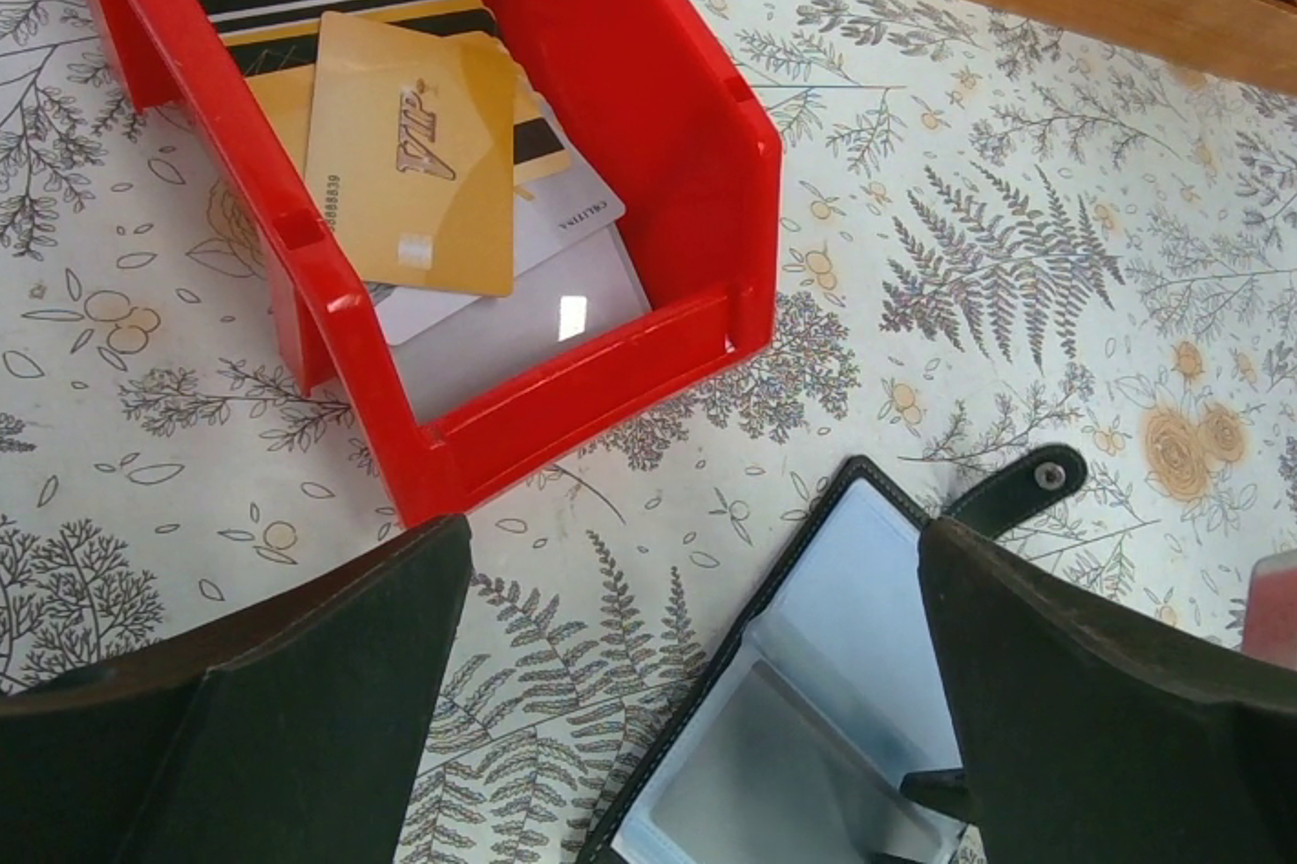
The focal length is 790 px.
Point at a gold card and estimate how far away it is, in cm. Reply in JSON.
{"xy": [410, 150], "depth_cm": 21.7}
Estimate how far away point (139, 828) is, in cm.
6.2
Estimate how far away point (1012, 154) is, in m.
0.369
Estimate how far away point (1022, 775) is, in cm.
10.2
